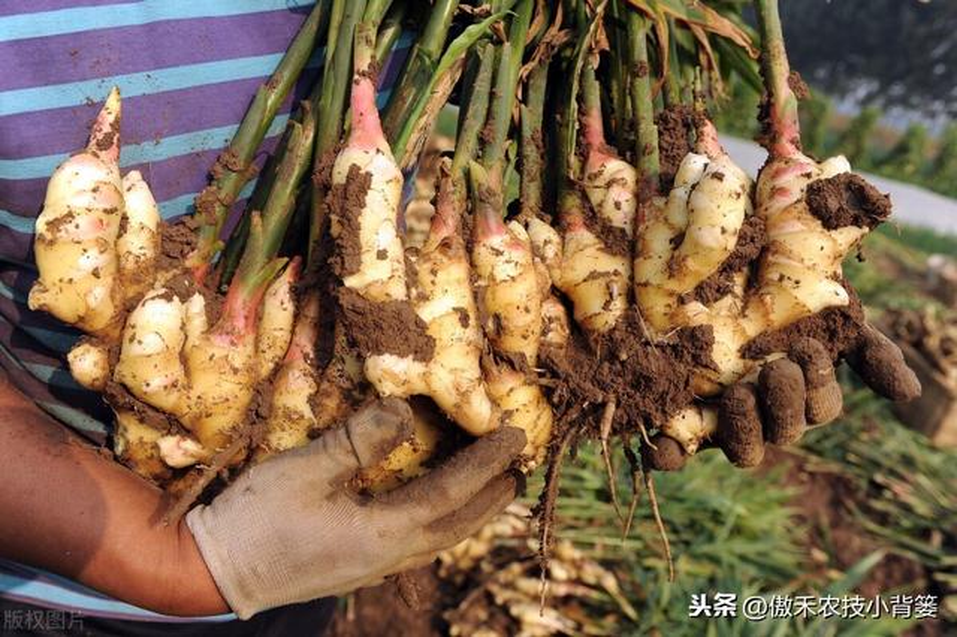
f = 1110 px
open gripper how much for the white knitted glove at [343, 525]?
3.3 inches.
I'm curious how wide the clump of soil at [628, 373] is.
3.6 inches.
